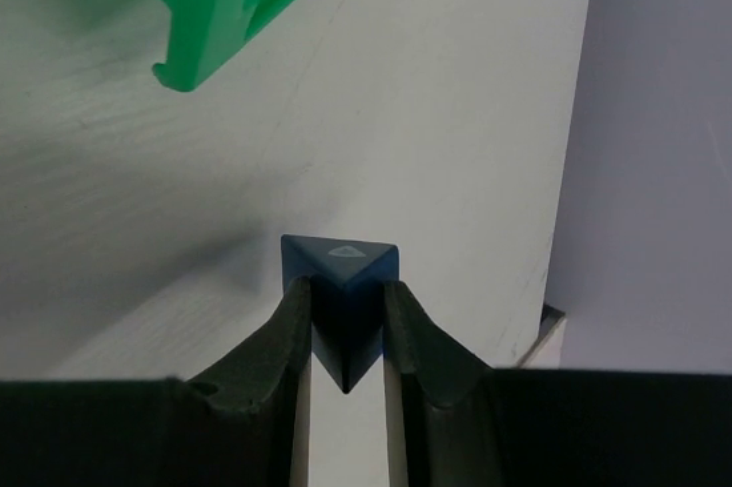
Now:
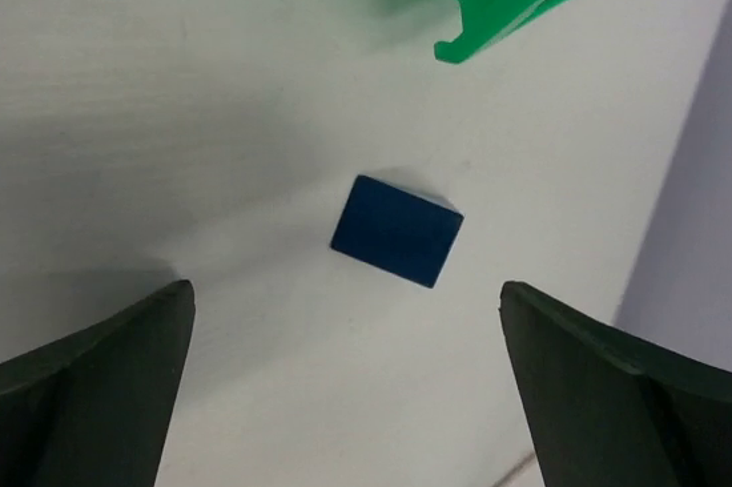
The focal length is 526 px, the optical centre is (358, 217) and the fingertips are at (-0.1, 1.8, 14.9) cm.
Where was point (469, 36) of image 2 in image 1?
[178, 58]
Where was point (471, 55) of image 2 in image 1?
[197, 79]
